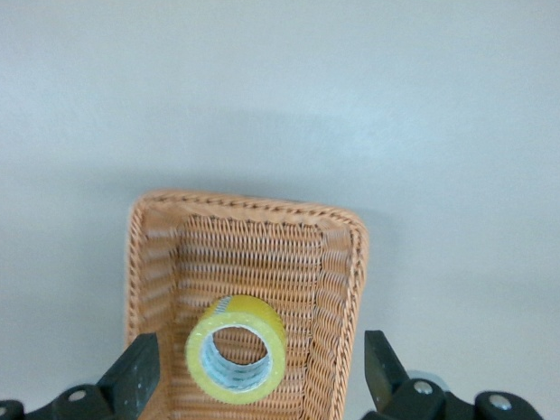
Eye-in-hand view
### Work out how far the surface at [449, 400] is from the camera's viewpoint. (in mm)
101

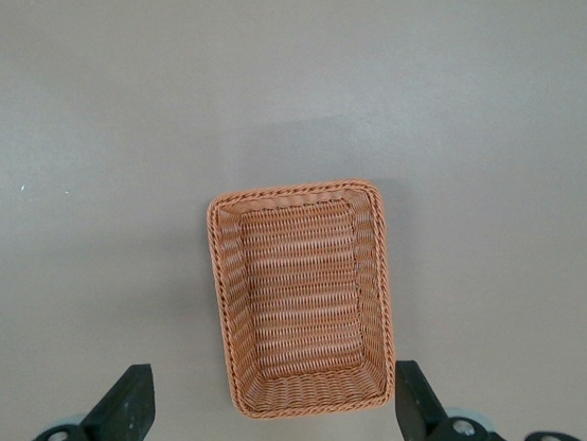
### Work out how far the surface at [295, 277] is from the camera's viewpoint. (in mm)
637

